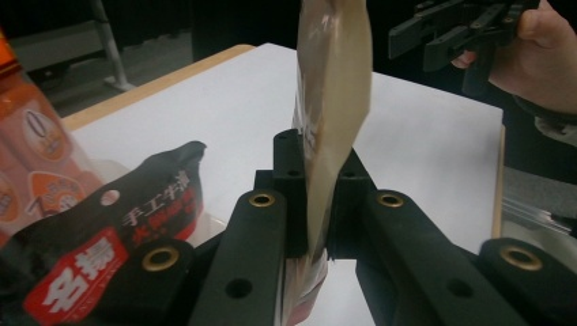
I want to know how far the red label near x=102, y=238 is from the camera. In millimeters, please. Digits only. 135
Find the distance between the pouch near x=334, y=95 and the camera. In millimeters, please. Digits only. 70
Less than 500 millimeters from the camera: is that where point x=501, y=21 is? yes
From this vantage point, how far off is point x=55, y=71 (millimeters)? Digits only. 1763
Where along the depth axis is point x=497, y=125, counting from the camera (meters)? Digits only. 0.489
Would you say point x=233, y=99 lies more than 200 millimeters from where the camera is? yes
